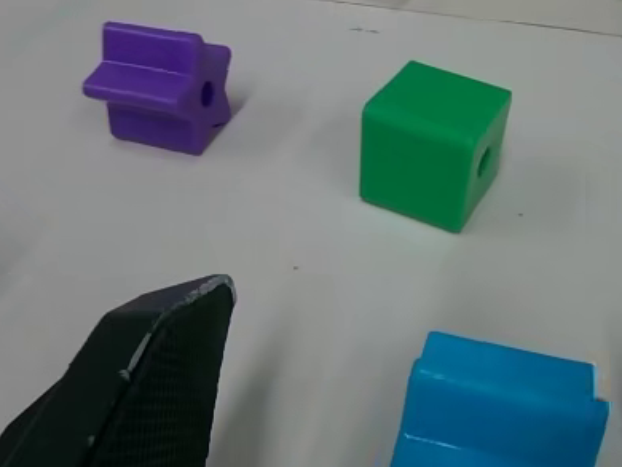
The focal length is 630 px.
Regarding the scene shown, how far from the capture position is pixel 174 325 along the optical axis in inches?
3.14

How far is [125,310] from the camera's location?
3.17 inches

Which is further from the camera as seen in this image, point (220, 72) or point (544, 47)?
point (544, 47)

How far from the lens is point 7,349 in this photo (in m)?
0.136

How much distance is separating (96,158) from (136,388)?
0.419 feet

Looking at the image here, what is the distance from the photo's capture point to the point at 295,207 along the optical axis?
16.3 centimetres

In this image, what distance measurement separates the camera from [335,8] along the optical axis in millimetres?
251

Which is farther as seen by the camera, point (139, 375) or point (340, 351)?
point (340, 351)

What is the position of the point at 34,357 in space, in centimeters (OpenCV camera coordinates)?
(-5.6, 2.6, 13.4)

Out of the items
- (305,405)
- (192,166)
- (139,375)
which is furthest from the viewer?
(192,166)

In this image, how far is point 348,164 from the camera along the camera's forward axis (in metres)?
0.175

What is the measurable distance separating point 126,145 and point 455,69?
109mm

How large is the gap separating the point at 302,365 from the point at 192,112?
8.3 centimetres

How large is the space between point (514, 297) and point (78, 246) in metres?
0.104

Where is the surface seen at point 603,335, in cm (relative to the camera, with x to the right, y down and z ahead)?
(6.2, 2.2, 12.6)

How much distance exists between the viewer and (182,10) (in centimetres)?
25.5

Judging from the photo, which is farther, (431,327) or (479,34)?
(479,34)

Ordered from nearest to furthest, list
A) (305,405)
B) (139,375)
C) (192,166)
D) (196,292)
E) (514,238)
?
(139,375) < (196,292) < (305,405) < (514,238) < (192,166)

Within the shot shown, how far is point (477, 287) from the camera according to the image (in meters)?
0.139

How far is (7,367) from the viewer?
133 millimetres

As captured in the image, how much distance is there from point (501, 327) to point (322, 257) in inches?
1.76

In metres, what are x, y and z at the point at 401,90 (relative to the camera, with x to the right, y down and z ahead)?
(0.022, -0.035, 0.151)

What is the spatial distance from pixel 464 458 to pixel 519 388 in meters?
0.014
